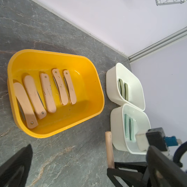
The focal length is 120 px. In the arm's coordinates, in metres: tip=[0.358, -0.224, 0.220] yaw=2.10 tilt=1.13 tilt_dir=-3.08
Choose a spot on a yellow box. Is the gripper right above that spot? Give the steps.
Yellow box: at (58, 58)
Spot straight below the gripper: (12, 152)
Gap right in the picture ~ 0.041 m
Gap up in the picture ~ 0.202 m
Picture right, in the arm's axes = (cos(yaw), sin(yaw)) = (cos(2.10), sin(2.10)) = (-0.505, 0.863)
Picture up, in the arm's axes = (-sin(yaw), cos(yaw)) = (-0.863, -0.505)
Move = gap right * picture right + gap up * picture up = 0.041 * (-0.505, 0.863) + 0.202 * (-0.863, -0.505) = (-0.195, -0.067) m
Target = tip + move = (0.358, -0.224) + (-0.195, -0.067) = (0.163, -0.291) m
Length of the move = sqrt((-0.195)**2 + (-0.067)**2) = 0.206 m
Lined up (within 0.02 m)? 0.206 >= 0.02, so no
